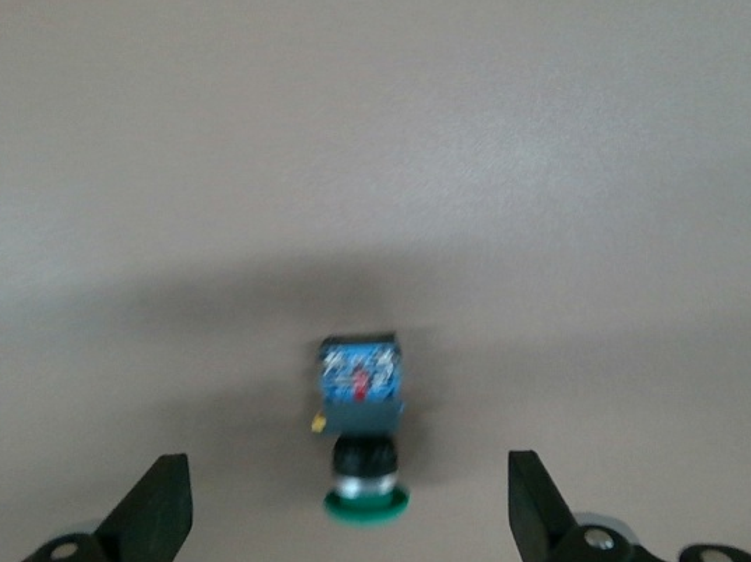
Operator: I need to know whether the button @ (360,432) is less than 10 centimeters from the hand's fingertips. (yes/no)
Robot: yes
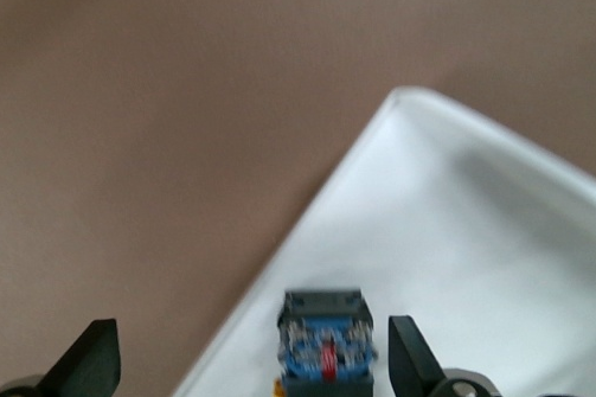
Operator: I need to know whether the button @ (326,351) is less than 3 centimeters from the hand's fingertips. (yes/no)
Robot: no
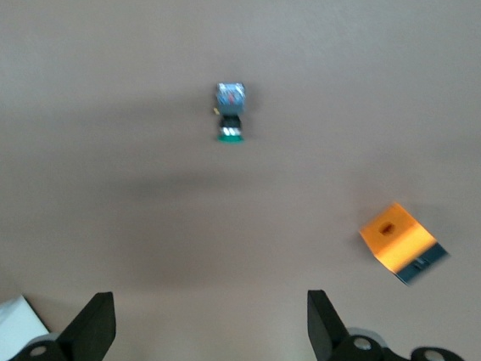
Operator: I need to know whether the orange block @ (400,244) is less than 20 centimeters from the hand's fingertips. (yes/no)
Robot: no
